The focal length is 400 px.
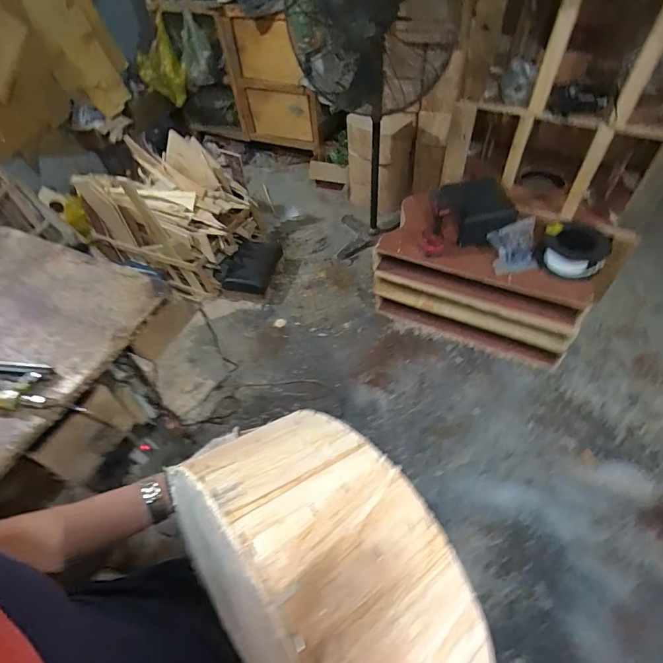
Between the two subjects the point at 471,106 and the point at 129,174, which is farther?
the point at 129,174

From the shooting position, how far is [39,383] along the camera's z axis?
802mm

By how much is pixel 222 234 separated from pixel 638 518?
6.039 ft

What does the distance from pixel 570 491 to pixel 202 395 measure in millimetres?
1362

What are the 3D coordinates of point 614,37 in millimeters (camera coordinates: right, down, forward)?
(916, -951, 1303)

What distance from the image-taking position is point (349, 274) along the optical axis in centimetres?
194.1

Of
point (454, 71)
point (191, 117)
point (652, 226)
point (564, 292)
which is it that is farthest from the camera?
point (191, 117)

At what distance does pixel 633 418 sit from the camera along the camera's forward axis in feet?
4.71

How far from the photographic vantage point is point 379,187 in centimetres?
191.1

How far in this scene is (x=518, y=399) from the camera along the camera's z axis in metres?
1.51

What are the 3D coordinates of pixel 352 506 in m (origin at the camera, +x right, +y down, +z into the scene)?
(0.017, 0.137, 0.315)

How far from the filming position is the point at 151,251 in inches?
73.01

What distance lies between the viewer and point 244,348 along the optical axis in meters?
1.72

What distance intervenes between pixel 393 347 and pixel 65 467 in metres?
1.20

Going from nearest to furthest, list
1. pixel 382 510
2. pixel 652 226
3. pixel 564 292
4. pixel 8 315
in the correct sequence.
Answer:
pixel 382 510, pixel 8 315, pixel 564 292, pixel 652 226

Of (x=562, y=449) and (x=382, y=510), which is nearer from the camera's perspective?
(x=382, y=510)

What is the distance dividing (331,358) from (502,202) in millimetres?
877

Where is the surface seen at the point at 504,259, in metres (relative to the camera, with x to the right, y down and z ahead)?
(0.626, -0.259, 1.453)

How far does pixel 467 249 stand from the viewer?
1519 millimetres

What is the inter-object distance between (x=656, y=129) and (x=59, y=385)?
1.75 meters

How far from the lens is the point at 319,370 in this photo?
5.480 feet

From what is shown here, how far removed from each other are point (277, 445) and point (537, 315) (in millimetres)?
1349

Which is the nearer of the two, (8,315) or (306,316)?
(8,315)
